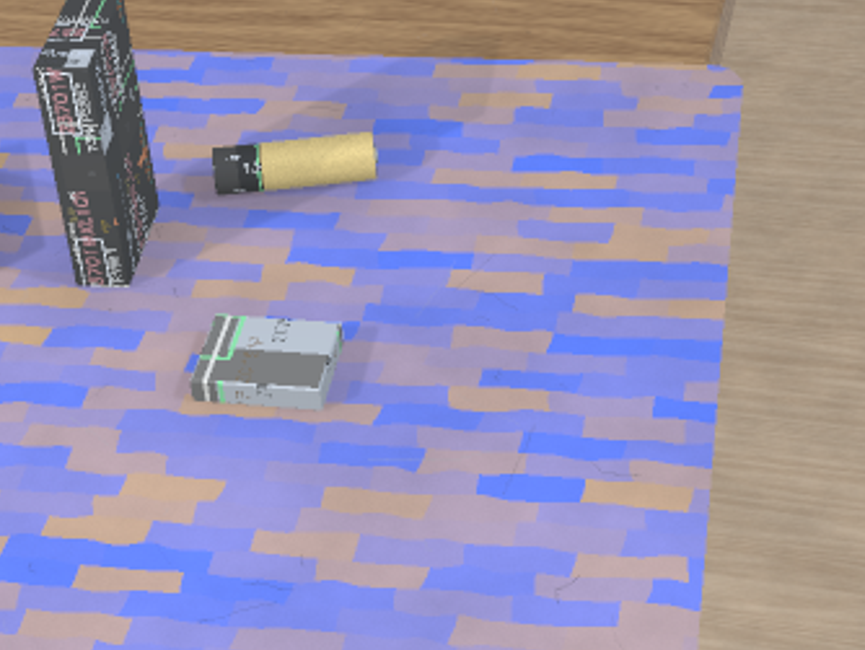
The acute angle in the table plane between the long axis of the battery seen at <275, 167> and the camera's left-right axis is 5 degrees.
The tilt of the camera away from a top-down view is 50 degrees.
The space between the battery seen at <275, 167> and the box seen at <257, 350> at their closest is 9 cm.
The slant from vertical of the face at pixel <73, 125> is 0 degrees.
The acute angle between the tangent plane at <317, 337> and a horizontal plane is 1 degree.
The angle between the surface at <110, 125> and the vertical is 1 degree.
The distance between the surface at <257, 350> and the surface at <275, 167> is 11 cm.
